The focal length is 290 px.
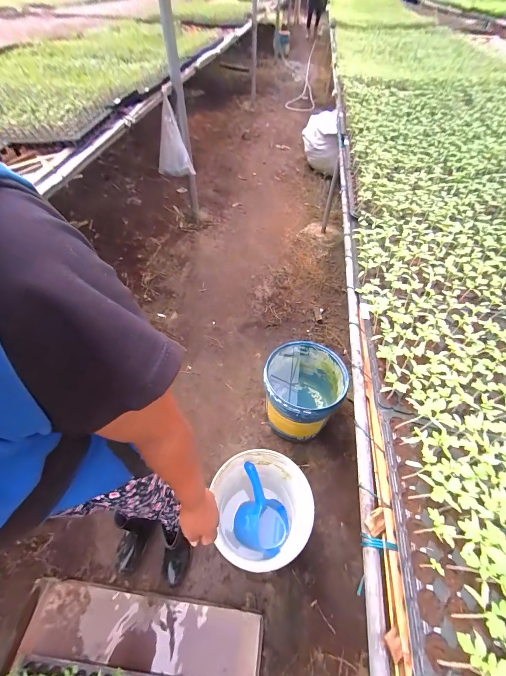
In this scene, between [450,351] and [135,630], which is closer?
[450,351]

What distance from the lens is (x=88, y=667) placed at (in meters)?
0.807

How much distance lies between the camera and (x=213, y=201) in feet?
8.759

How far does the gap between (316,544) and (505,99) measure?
192.8 centimetres

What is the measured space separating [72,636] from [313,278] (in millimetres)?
1911

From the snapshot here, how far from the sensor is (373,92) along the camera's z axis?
4.551ft

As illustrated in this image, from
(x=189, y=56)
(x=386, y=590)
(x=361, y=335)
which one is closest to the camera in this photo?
(x=386, y=590)

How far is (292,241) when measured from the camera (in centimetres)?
217.4

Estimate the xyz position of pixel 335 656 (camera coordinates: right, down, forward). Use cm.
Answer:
(24.4, 93.8, 86.5)

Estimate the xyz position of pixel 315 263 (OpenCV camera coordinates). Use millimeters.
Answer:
(429, -513, 2022)

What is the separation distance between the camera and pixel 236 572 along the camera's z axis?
98.4 cm

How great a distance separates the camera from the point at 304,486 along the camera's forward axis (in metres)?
0.919

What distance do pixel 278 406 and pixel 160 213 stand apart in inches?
78.98

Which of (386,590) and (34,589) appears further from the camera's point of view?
(34,589)

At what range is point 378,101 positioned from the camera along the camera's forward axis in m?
1.303

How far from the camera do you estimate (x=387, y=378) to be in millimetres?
460

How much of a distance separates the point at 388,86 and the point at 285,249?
1.021 meters

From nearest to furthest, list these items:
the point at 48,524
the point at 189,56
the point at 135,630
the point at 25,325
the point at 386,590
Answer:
the point at 25,325
the point at 386,590
the point at 135,630
the point at 48,524
the point at 189,56

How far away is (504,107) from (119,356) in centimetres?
179.9

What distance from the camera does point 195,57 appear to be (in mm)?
2060

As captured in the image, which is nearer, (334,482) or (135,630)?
(135,630)

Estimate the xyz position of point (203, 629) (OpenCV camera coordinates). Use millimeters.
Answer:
(-148, 868, 877)

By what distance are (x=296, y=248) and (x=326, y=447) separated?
4.665 feet
